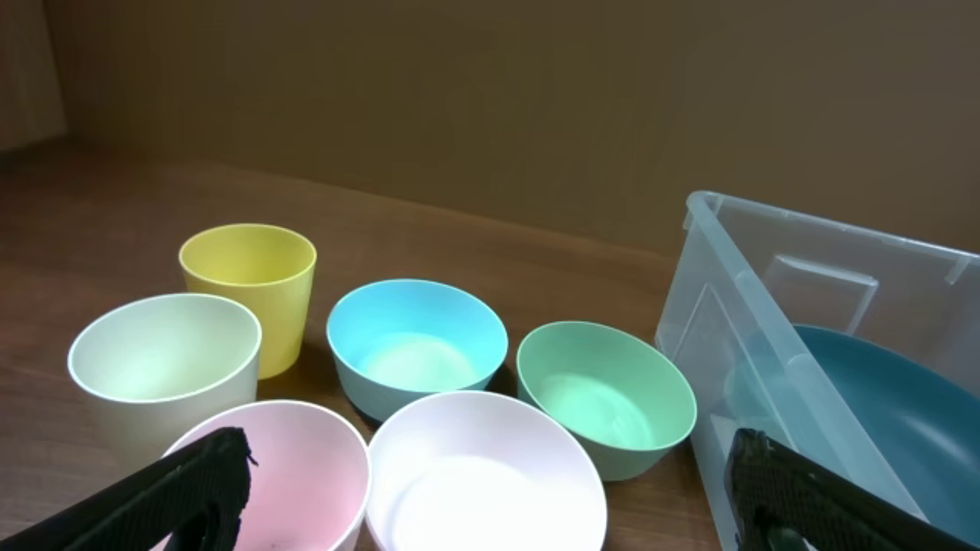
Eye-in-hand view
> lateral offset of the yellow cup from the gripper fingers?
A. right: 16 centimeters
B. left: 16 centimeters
B. left: 16 centimeters
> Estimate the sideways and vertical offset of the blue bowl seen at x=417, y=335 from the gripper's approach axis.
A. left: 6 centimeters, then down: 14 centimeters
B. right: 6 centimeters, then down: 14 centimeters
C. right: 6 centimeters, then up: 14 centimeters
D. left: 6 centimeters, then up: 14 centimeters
A. left: 6 centimeters, then down: 14 centimeters
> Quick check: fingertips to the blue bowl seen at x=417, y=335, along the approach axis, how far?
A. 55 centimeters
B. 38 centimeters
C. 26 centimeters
C. 26 centimeters
